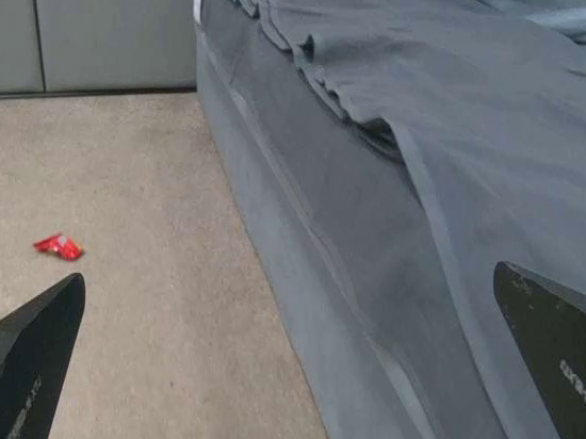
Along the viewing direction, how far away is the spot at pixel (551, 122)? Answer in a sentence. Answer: From the lens, the spot at pixel (551, 122) is about 0.494 meters away.
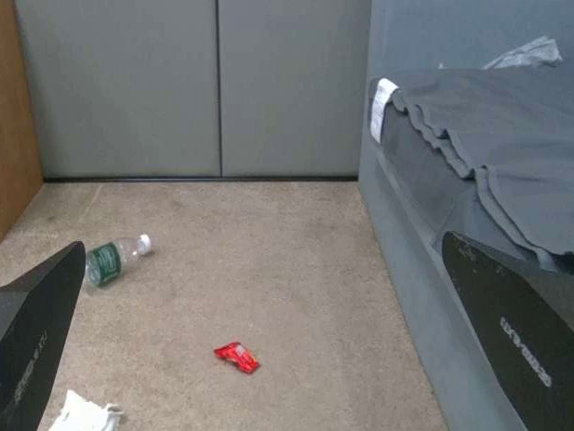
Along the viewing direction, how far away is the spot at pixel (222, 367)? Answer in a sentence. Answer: From the lens, the spot at pixel (222, 367) is about 0.766 meters away.
